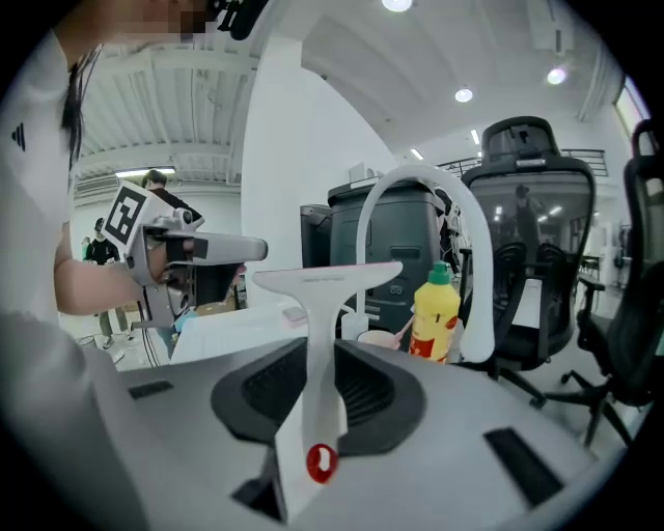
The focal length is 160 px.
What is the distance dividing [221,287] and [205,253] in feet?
0.20

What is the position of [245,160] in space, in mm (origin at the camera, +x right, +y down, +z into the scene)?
(-401, -518, 636)

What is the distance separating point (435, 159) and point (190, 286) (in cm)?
692.7

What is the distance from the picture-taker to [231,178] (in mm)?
2783

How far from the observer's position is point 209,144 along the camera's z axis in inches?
71.79

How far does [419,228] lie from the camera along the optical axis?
56.2 centimetres

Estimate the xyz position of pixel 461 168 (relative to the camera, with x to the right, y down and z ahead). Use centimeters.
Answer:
(433.5, -312.9, 366.2)

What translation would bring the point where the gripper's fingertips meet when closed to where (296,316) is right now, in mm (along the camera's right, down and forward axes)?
(-99, 125, 413)

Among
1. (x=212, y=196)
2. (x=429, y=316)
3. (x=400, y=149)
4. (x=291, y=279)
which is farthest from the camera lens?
(x=400, y=149)

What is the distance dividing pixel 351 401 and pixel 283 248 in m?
0.64

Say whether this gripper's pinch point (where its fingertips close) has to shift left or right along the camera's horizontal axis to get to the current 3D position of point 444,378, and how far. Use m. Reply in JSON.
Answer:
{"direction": "right", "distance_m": 0.059}

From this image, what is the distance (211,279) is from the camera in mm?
170

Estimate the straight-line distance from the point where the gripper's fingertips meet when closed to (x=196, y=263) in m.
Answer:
0.14

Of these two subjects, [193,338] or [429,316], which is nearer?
[429,316]

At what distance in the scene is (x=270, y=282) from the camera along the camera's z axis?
108 millimetres

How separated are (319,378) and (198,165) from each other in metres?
3.88

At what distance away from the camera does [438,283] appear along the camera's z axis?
17.4 centimetres

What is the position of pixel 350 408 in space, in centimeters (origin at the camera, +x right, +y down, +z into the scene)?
(1.5, 9.5, 8.3)

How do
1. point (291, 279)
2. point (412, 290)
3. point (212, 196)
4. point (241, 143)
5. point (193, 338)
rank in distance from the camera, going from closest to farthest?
point (291, 279), point (193, 338), point (412, 290), point (241, 143), point (212, 196)

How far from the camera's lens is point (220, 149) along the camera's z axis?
1.95 m

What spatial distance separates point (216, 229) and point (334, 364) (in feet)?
12.72

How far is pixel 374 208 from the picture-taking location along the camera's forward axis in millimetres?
649

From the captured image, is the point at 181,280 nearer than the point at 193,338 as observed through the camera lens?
Yes

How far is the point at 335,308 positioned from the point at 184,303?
0.19 m

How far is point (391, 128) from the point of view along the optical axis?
13.103 feet

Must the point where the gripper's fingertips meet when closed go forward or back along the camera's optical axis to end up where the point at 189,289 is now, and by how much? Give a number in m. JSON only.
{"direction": "forward", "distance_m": 0.053}

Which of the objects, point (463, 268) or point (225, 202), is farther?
point (225, 202)
